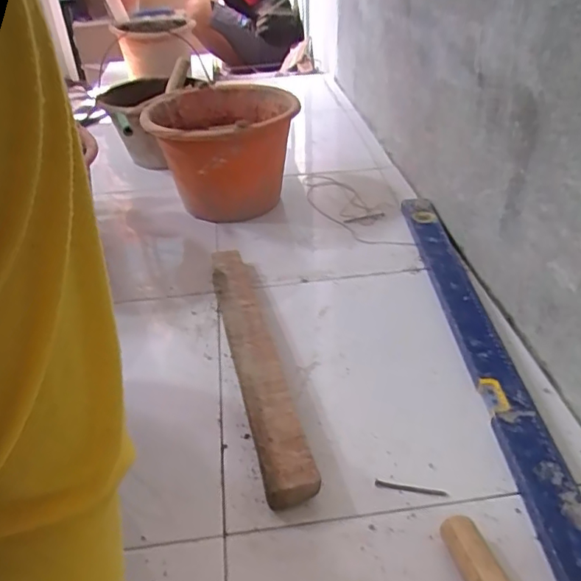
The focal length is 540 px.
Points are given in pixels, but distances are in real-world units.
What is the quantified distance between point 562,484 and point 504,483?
54 millimetres

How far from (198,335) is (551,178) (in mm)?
496

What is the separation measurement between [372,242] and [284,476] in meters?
0.521

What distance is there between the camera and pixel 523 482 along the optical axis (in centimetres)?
53.3

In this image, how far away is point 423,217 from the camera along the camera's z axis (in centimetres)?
97.8

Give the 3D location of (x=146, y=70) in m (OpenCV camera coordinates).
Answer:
(-0.360, -0.550, 1.348)

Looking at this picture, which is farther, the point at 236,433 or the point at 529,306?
the point at 529,306

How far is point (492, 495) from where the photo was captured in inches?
21.29

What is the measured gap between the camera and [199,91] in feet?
3.696

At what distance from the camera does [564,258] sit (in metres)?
0.609

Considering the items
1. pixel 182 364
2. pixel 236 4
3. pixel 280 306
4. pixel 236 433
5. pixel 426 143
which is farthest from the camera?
pixel 236 4

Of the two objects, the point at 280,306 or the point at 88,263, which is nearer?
the point at 88,263

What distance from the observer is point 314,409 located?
64.2 cm

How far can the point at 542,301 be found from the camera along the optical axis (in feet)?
2.227

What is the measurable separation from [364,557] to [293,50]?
237.9cm

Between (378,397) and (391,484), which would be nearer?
(391,484)

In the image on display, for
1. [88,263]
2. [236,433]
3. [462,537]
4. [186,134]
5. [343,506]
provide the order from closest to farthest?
[88,263] → [462,537] → [343,506] → [236,433] → [186,134]

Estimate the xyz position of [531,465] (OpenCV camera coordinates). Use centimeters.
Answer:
(24.5, 17.8, 54.8)

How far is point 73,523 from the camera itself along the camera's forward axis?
28.2 cm

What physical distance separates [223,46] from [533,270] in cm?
202.7

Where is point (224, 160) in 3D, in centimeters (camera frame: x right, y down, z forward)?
(-11.4, -22.4, 92.7)

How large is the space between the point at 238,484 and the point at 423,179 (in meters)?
0.739

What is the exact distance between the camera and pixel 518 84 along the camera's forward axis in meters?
0.664
